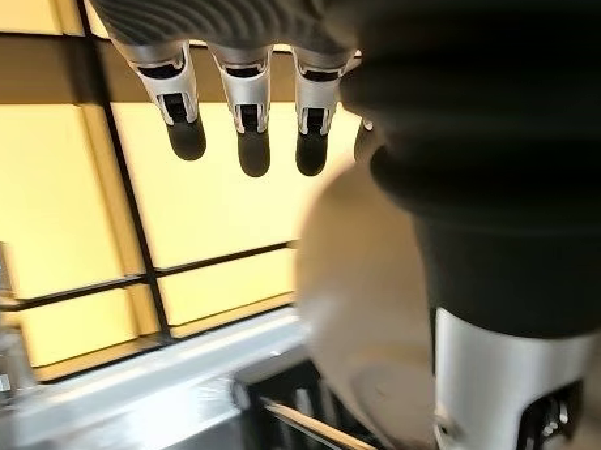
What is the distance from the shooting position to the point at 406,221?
0.132 metres

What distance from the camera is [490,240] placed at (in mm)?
64

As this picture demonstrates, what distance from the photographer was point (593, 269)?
64mm

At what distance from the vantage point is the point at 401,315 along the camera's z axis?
0.142m

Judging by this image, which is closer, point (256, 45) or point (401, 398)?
point (256, 45)

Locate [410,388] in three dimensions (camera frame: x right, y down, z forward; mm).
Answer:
(40, 60, 149)

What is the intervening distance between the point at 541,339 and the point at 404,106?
0.159 feet

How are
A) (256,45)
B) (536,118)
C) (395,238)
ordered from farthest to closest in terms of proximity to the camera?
(395,238) > (256,45) > (536,118)

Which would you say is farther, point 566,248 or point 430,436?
point 430,436

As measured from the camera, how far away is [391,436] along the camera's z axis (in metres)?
0.168

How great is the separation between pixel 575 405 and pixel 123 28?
121 mm

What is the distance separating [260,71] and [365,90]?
0.076m

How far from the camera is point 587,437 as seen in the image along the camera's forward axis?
0.121 metres

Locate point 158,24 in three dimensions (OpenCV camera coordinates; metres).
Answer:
(-0.028, -0.040, 0.083)

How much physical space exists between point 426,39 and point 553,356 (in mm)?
60

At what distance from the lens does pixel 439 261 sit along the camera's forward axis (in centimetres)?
7.3

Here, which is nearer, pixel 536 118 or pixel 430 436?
pixel 536 118

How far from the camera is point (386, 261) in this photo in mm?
140

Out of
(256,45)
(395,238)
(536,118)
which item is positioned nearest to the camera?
(536,118)

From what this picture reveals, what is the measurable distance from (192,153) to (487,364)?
0.129 m

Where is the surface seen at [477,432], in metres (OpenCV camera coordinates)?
(0.039, 0.046, 0.090)

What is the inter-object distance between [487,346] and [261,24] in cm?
7.5

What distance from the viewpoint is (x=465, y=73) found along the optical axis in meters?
0.054
